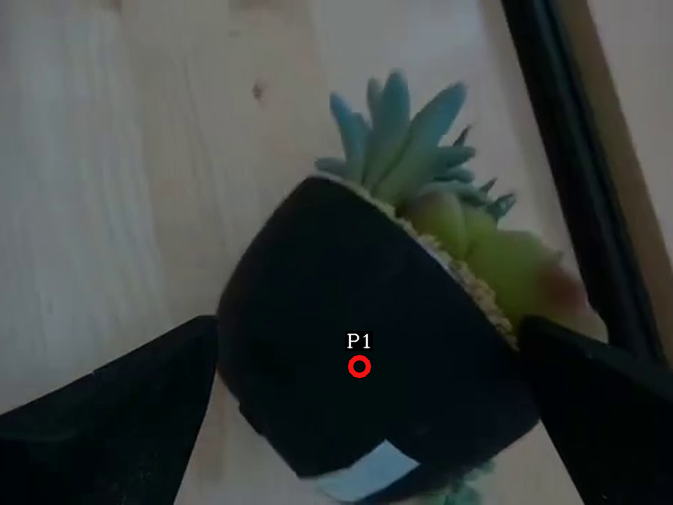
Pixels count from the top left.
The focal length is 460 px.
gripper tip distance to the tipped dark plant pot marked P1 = 0.013 m.
